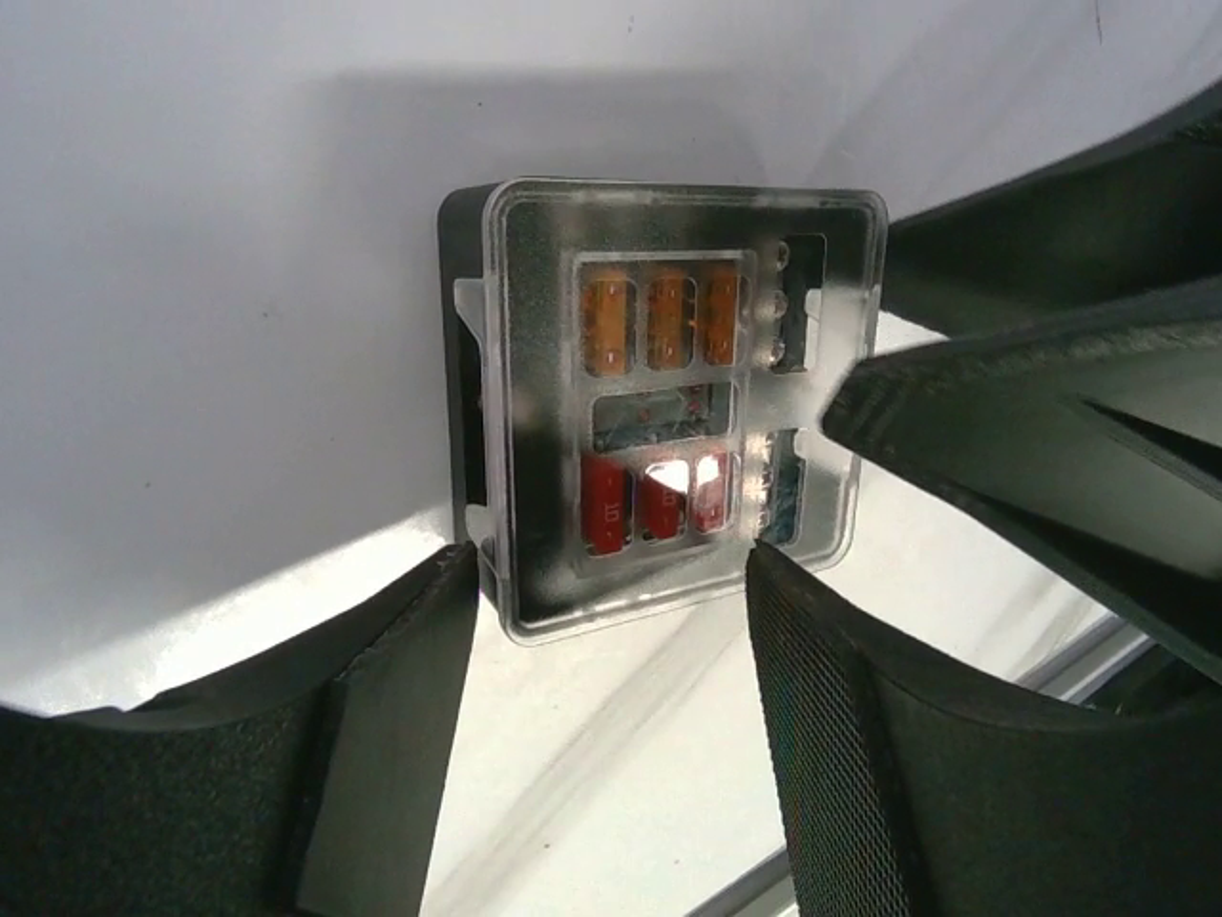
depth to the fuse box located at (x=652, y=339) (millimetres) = 132
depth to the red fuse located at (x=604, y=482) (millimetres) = 135
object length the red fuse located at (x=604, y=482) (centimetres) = 1.8
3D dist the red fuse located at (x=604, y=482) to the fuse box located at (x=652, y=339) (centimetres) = 2.7
